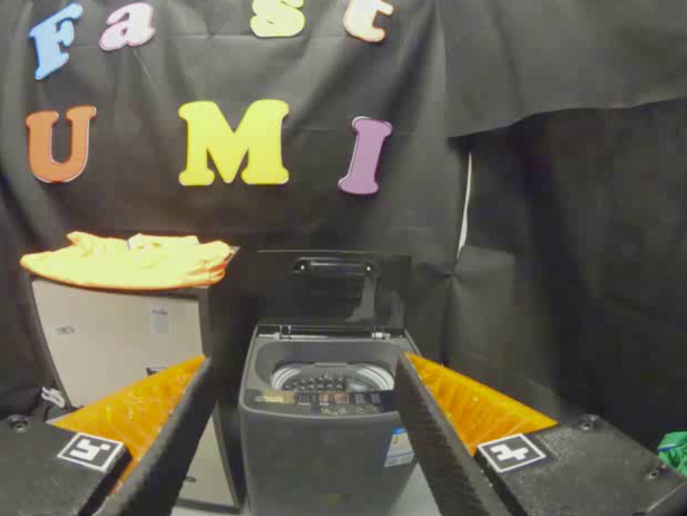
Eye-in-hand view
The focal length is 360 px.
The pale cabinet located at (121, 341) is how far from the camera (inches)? It's 21.2 in away.
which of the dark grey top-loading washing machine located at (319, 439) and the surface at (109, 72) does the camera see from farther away The more distant is the surface at (109, 72).
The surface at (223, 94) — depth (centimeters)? Somewhere near 99.1 cm.
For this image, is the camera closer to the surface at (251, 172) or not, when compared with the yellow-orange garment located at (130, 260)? Nope.
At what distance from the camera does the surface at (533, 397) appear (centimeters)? I'd estimate 83.3 cm.
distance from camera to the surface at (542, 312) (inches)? About 33.5 in from the camera.
